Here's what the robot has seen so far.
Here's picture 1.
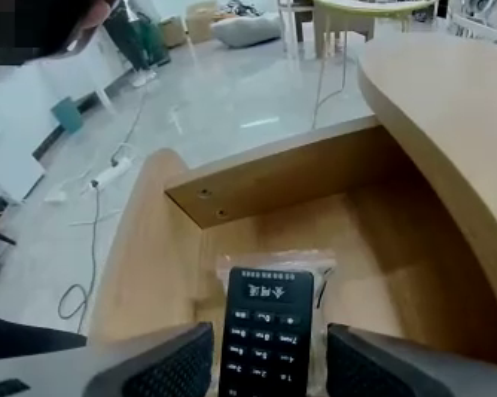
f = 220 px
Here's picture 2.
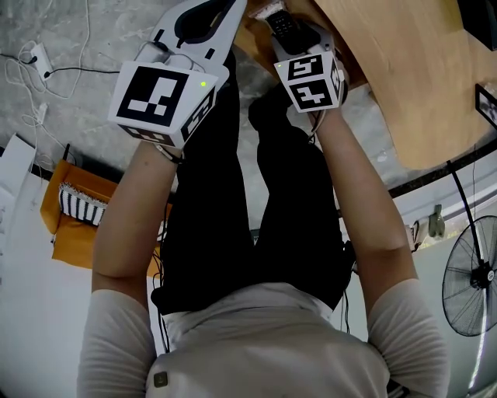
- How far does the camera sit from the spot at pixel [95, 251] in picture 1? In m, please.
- Approximately 0.70 meters
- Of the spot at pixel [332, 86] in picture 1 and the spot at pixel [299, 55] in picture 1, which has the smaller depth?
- The spot at pixel [332, 86] in picture 1
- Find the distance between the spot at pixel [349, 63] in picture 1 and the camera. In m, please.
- Approximately 1.43 meters
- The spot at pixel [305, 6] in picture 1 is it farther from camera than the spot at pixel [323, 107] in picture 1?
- Yes
